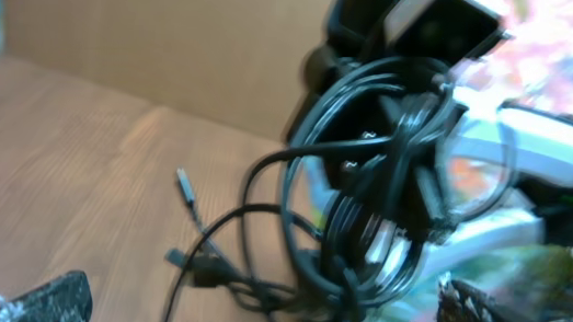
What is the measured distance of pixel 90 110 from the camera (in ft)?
2.537

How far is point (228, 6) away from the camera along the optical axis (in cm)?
78.9

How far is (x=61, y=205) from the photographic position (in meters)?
0.542

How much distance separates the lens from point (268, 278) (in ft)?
1.930

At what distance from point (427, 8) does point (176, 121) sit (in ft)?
2.557

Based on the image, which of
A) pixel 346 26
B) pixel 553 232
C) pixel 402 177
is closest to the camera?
pixel 402 177

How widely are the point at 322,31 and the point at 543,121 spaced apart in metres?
0.566

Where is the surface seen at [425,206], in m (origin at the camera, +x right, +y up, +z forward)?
(0.064, -0.021, 0.167)

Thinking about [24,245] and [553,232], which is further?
[24,245]

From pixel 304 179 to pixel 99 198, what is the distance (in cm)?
47.4

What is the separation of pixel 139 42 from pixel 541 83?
39.71 inches

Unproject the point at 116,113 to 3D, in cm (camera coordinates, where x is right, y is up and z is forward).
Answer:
(-39.3, 11.0, 80.5)

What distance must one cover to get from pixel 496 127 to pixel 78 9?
853mm

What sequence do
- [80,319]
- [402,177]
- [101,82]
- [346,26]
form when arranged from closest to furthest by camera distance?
[80,319]
[402,177]
[346,26]
[101,82]

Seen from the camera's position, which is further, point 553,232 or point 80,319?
point 553,232

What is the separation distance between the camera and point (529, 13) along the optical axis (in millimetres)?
860

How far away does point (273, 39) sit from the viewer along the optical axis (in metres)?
0.837

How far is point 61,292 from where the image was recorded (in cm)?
7.9

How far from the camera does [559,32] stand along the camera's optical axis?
0.877m

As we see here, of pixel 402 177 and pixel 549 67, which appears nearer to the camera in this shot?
pixel 402 177

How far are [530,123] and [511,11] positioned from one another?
2.162 feet

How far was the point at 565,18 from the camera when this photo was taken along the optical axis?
0.862 meters

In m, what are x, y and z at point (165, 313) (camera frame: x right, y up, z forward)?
(-0.163, -0.207, 0.469)
